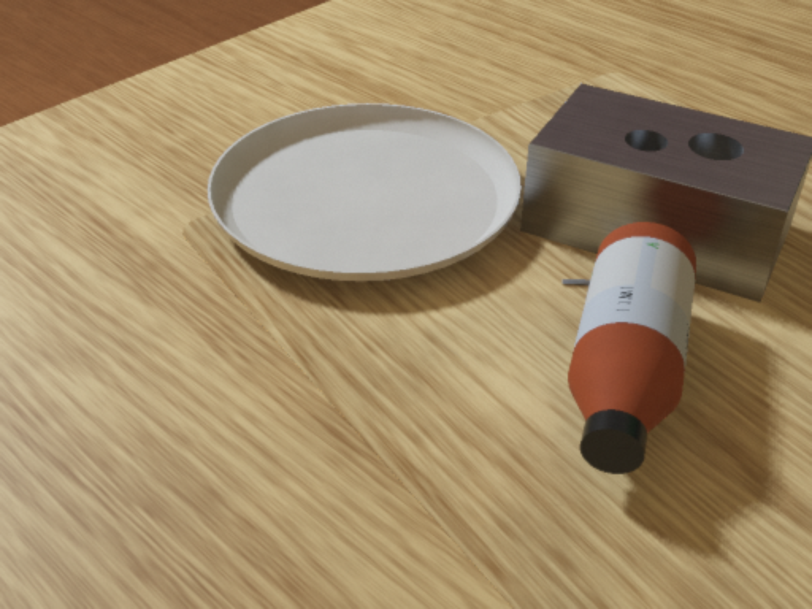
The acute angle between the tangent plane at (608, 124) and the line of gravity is 90°.
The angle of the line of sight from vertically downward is 50°.
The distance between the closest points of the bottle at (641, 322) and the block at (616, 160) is 27 mm.
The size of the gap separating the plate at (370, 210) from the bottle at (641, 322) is 67 mm.
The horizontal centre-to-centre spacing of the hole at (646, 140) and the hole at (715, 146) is 42 mm.
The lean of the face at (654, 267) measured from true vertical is 82°.
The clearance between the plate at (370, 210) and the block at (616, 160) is 4 mm.
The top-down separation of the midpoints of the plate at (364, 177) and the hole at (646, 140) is 179 mm.
